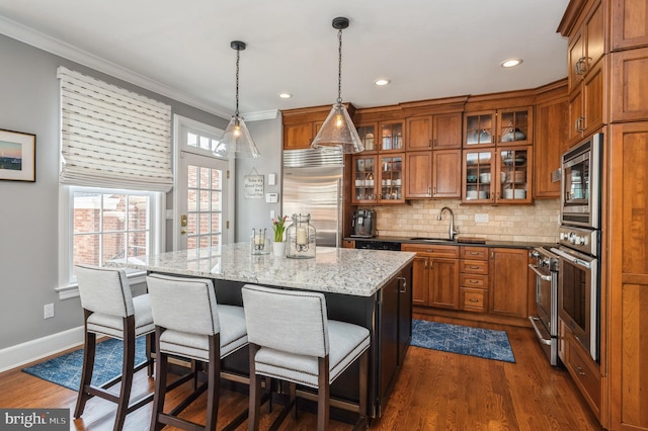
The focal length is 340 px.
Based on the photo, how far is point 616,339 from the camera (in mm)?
1818

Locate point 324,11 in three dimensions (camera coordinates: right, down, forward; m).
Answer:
(0.00, -1.42, 2.36)

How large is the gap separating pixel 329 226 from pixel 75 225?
8.98 ft

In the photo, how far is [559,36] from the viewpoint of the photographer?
268 cm

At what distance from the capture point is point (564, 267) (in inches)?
96.4

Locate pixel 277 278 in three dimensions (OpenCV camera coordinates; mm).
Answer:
(-237, 325, 1748)

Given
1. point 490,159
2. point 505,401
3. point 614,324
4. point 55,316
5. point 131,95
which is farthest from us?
point 490,159

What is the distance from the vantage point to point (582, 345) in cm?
211

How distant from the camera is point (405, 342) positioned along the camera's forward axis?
2680 millimetres

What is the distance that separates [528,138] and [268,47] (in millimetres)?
3090

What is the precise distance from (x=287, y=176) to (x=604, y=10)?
359 cm

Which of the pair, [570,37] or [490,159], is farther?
[490,159]

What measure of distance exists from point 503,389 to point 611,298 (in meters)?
1.00

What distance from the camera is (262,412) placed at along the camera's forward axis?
81.5 inches

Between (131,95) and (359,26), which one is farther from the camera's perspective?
(131,95)

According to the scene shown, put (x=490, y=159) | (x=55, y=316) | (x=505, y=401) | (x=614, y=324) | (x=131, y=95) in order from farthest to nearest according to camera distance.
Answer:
(x=490, y=159) → (x=131, y=95) → (x=55, y=316) → (x=505, y=401) → (x=614, y=324)

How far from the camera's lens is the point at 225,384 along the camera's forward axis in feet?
7.77

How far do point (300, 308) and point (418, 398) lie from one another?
141 cm

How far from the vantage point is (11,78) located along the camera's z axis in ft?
8.48

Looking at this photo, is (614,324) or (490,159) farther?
(490,159)

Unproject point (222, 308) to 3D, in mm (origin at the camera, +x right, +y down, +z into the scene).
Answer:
(-626, 570, 2096)

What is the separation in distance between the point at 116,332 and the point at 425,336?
2713 mm

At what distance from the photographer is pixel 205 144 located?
4469 millimetres
